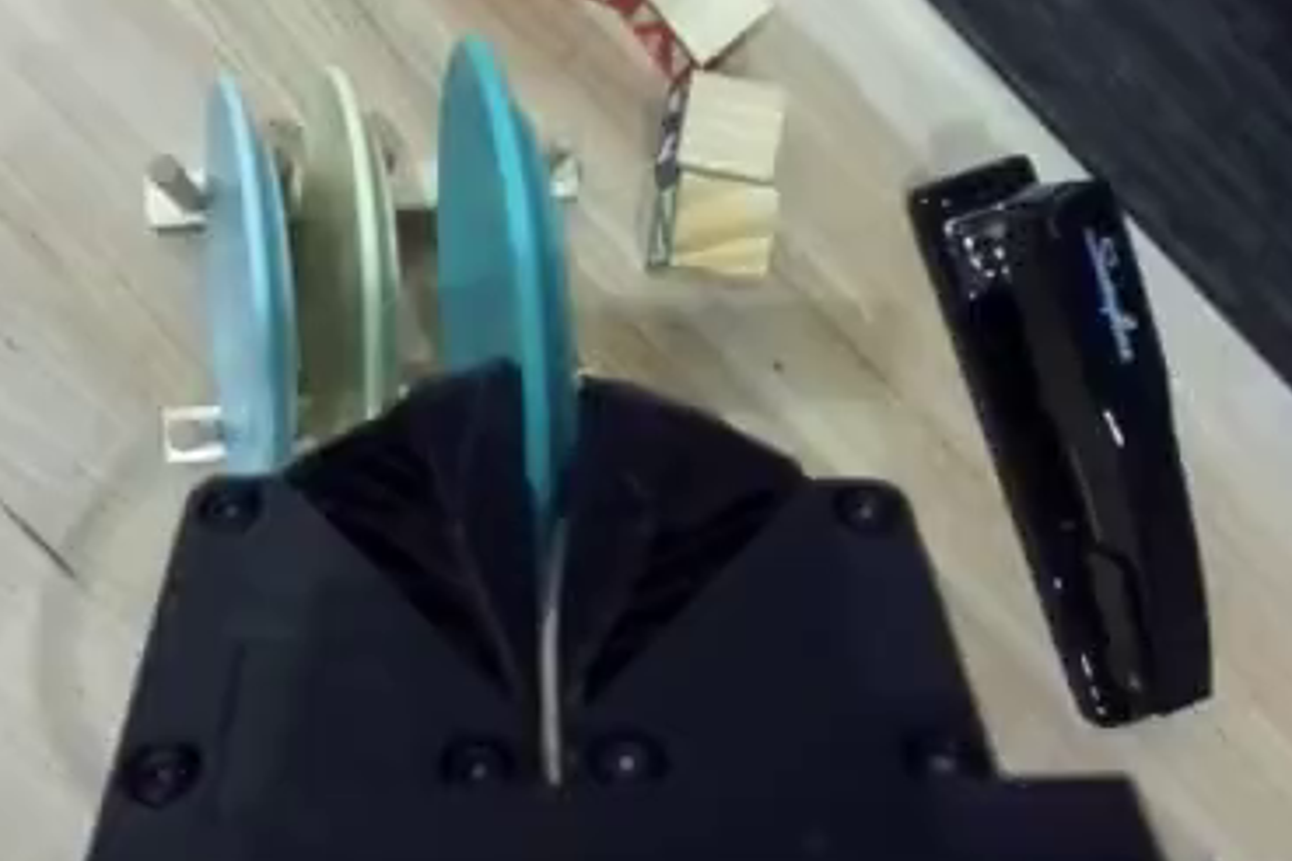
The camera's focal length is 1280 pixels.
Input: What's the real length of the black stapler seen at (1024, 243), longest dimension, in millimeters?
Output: 174 millimeters or so.
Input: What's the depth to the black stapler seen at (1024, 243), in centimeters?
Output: It's roughly 37.4 centimeters from the lens.
